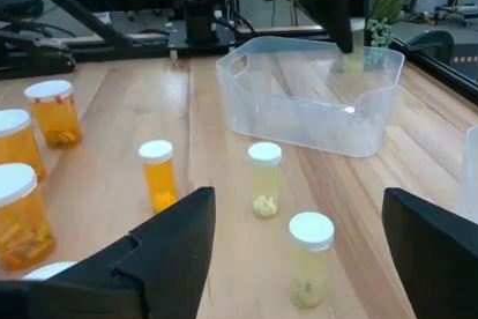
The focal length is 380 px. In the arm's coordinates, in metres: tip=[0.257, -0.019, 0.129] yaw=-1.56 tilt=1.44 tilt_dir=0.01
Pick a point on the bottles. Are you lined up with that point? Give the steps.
Bottles: pixel (308, 257)
Where the gripper would land if lowered straight down: below the picture
Offset right in the picture ≈ 0.015 m
Offset up in the picture ≈ 0.079 m
Picture right, in the arm's axes = (cos(yaw), sin(yaw)) = (cos(-1.56), sin(-1.56)) = (0.011, -1.000)
Picture up, in the arm's axes = (-sin(yaw), cos(yaw)) = (1.000, 0.011)
Move = offset right · picture right + offset up · picture up = 0.015 · (0.011, -1.000) + 0.079 · (1.000, 0.011) = (0.079, -0.014) m
Goal = tip + move = (0.257, -0.019) + (0.079, -0.014) = (0.336, -0.033) m
Distance to move = √(0.079² + (-0.014)²) = 0.080 m
Lined up (within 0.02 m)? 0.080 ≥ 0.02, so no
